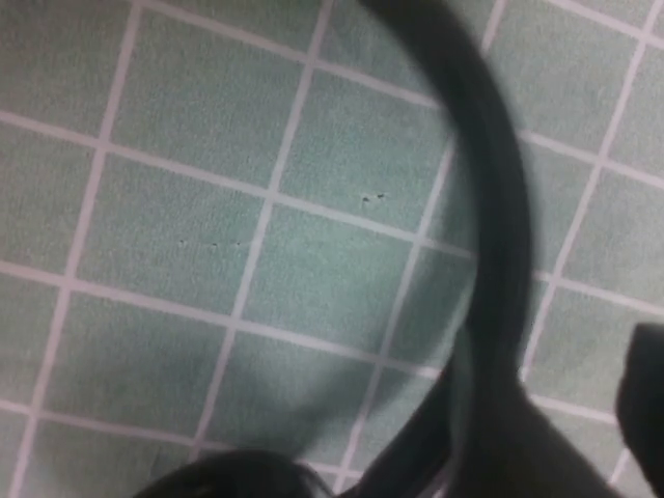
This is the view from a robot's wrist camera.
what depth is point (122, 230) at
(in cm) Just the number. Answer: 19.1
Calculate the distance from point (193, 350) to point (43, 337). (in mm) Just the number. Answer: 45
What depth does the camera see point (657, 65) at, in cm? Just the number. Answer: 21.0
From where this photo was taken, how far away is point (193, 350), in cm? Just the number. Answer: 20.0
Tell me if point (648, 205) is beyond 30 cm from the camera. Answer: no
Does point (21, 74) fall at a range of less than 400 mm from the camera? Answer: yes
